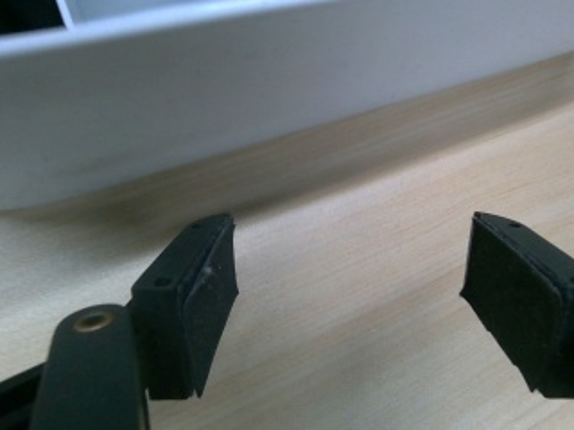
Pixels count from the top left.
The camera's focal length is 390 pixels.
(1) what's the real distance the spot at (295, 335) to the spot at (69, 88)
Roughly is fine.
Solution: 0.10m.
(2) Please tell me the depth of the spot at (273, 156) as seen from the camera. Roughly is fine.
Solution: 0.14m.
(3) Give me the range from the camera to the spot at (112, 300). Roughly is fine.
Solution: 0.12m.
